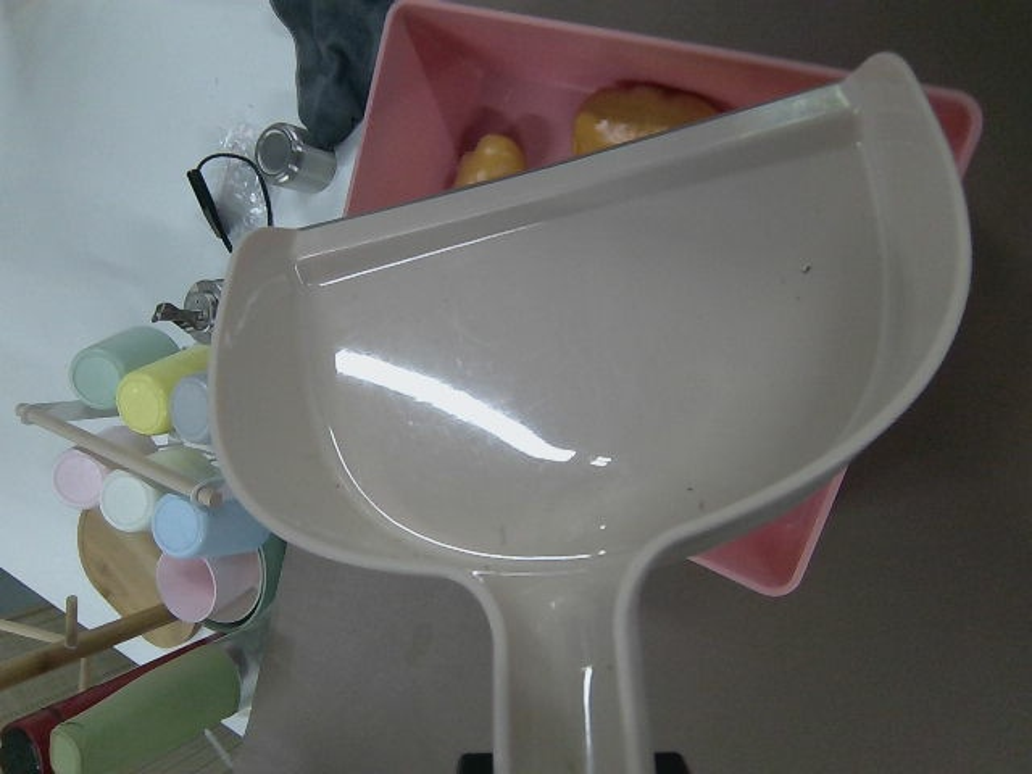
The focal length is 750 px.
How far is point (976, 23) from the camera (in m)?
0.468
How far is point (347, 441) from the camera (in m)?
0.249
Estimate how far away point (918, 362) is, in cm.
17.8
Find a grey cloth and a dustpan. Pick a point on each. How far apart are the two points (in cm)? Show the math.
Grey cloth: at (334, 33), depth ≈ 64.5 cm
Dustpan: at (528, 387), depth ≈ 24.2 cm
Difference in the image plane ≈ 34.7 cm
Depth difference = 64.5 - 24.2 = 40.3 cm
Total distance = sqrt(difference in the image plane^2 + depth difference^2) = sqrt(34.7^2 + 40.3^2) = 53.2 cm
